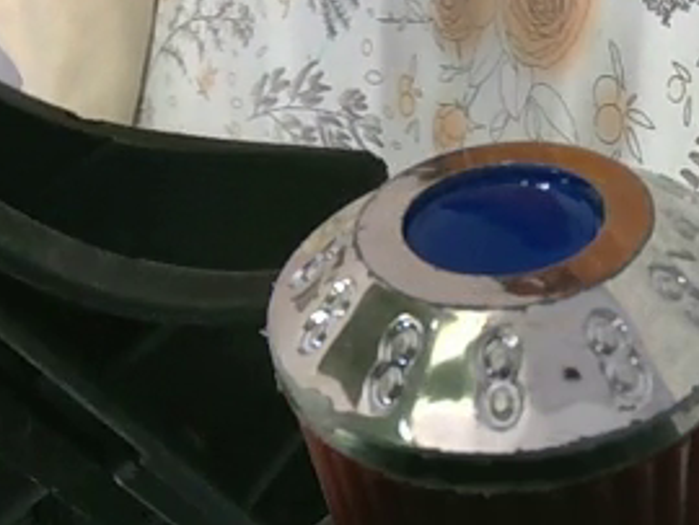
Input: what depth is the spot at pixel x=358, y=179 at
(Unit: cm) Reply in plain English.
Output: From where the picture was taken, the spot at pixel x=358, y=179 is about 28.4 cm away.
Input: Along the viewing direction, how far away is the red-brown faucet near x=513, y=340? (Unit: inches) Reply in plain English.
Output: The camera is separated from the red-brown faucet near x=513, y=340 by 2.6 in.
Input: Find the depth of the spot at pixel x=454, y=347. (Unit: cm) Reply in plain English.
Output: The spot at pixel x=454, y=347 appears at a camera distance of 6.6 cm.
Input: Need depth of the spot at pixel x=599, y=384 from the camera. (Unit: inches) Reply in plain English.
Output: The spot at pixel x=599, y=384 sits 2.5 in from the camera.
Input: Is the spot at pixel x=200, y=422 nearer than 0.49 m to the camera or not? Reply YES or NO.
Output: YES
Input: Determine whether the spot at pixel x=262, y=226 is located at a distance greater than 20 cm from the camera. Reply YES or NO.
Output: YES
